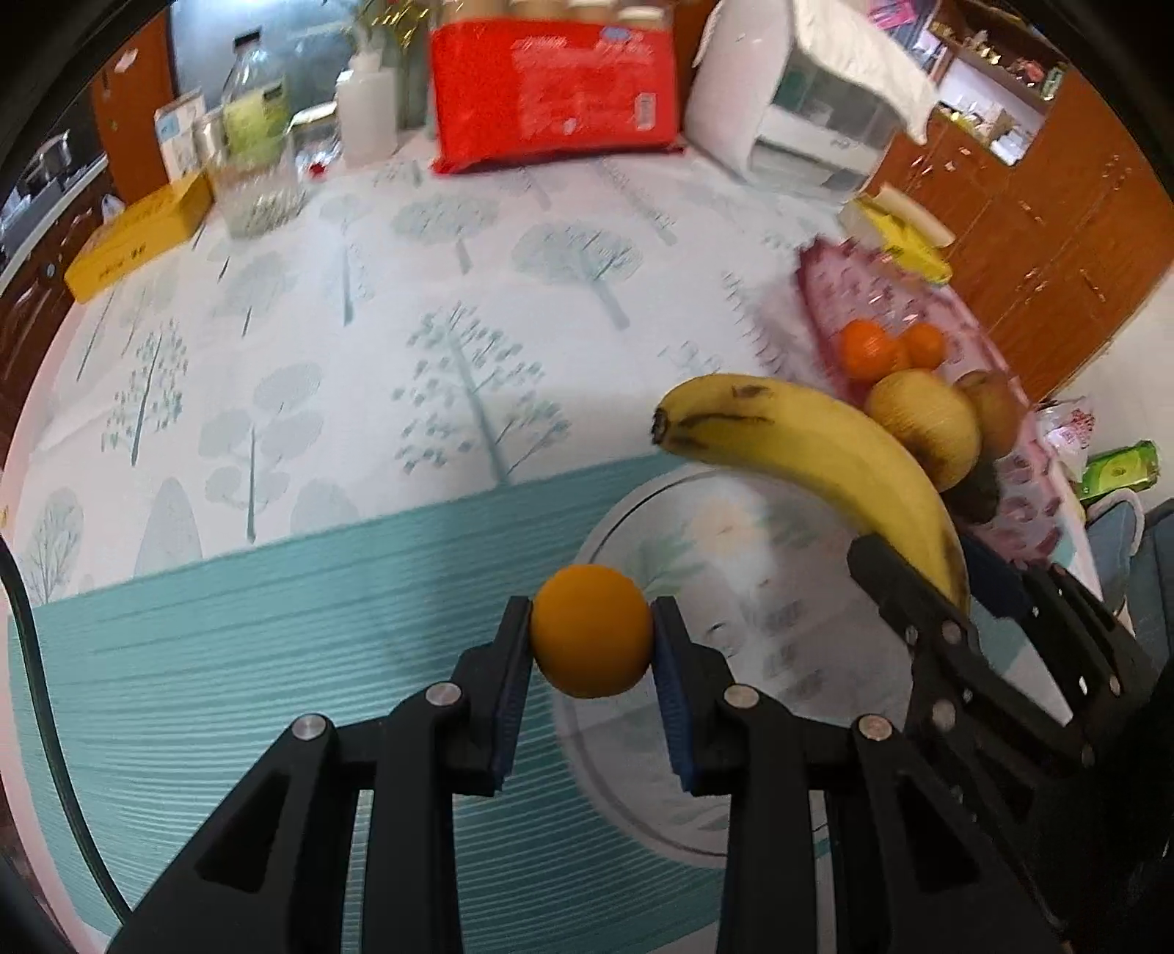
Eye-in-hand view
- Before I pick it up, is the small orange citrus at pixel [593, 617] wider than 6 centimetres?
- no
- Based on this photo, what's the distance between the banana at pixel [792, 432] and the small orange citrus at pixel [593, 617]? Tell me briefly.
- Close to 7.5 centimetres.
